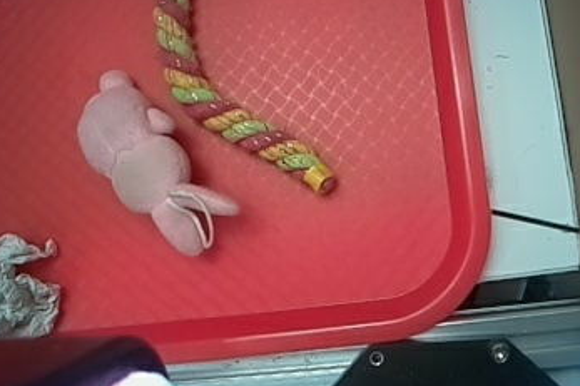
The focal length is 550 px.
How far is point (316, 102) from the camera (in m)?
0.292
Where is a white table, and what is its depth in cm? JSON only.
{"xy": [518, 62], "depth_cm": 29.2}
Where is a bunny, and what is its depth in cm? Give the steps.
Pixel: (139, 157)
Opposite edges: (116, 194), (178, 142)
Size in pixels = sqrt((178 - 116)**2 + (194 - 142)**2) = 81 px
Physical size ~ 3.8 cm
Depth = focal length * physical size / size in pixels = 550 * 3.8 / 81 = 25.8 cm
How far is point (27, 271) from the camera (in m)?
0.290
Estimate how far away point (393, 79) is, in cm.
29.2
